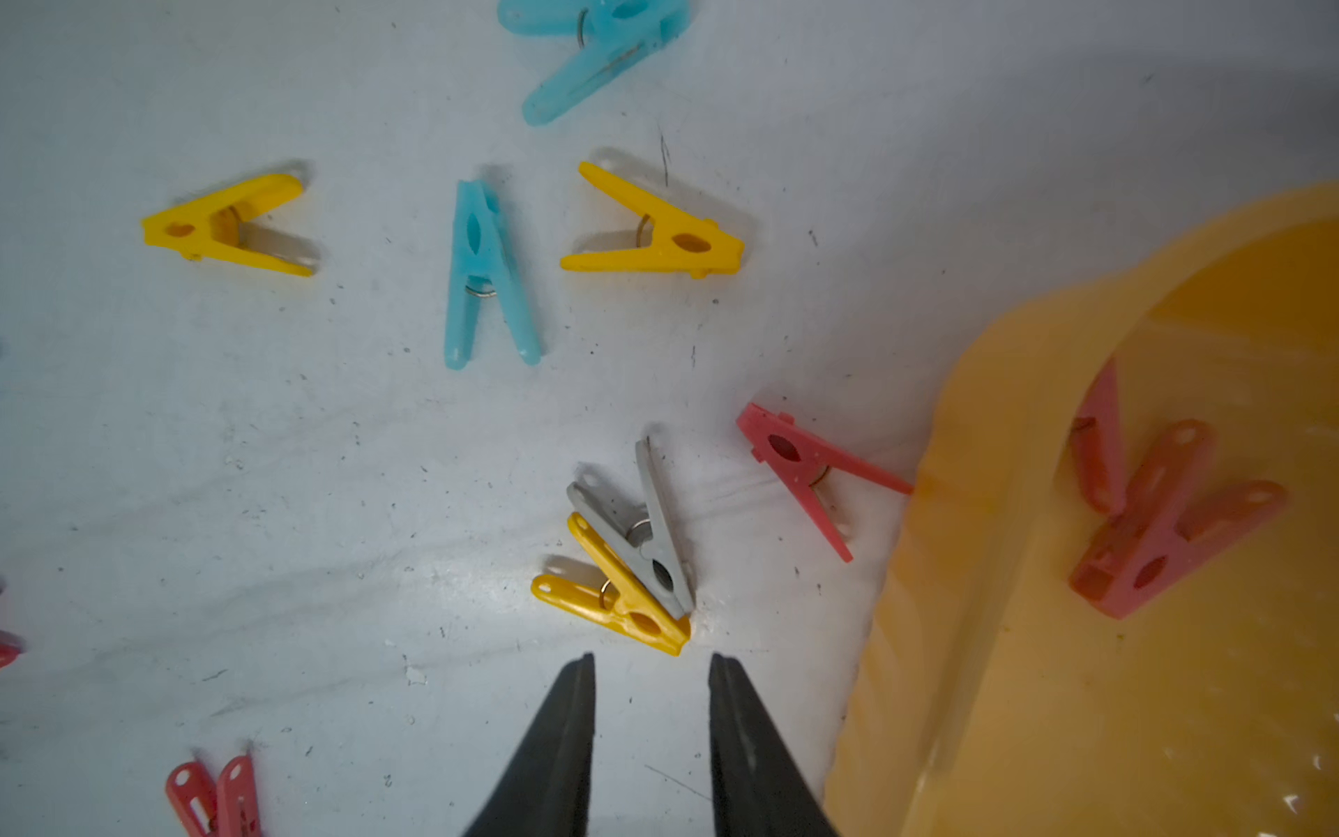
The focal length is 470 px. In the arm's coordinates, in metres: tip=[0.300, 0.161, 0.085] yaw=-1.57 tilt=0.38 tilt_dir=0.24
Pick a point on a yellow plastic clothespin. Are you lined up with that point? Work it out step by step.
Yellow plastic clothespin: pixel (690, 245)
Spot straight below the gripper: (676, 558)
Gap right in the picture: about 0.003 m
Gap up in the picture: about 0.096 m
Picture right, in the arm's axes = (cos(yaw), sin(yaw)) = (cos(-1.57), sin(-1.57)) = (0.001, -1.000)
Picture up, in the arm's axes = (-sin(yaw), cos(yaw)) = (1.000, 0.001)
Move = gap right * picture right + gap up * picture up = 0.003 * (0.001, -1.000) + 0.096 * (1.000, 0.001) = (0.096, -0.003) m
Goal = tip + move = (0.300, 0.161) + (0.096, -0.003) = (0.396, 0.158) m
Length of the move = sqrt(0.096^2 + (-0.003)^2) = 0.096 m
Lined up (within 0.02 m)? 0.096 >= 0.02, so no
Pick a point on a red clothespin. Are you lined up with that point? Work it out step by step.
Red clothespin: pixel (216, 809)
Spot straight below the gripper: (676, 558)
Gap right in the picture: about -0.195 m
Gap up in the picture: about -0.117 m
Picture right, in the arm's axes = (cos(yaw), sin(yaw)) = (cos(-1.57), sin(-1.57)) = (0.001, -1.000)
Picture up, in the arm's axes = (-sin(yaw), cos(yaw)) = (1.000, 0.001)
Move = gap right * picture right + gap up * picture up = -0.195 * (0.001, -1.000) + (-0.117) * (1.000, 0.001) = (-0.117, 0.195) m
Goal = tip + move = (0.300, 0.161) + (-0.117, 0.195) = (0.183, 0.356) m
Length of the move = sqrt((-0.117)^2 + 0.195^2) = 0.227 m
Lined up (within 0.02 m)? 0.227 >= 0.02, so no
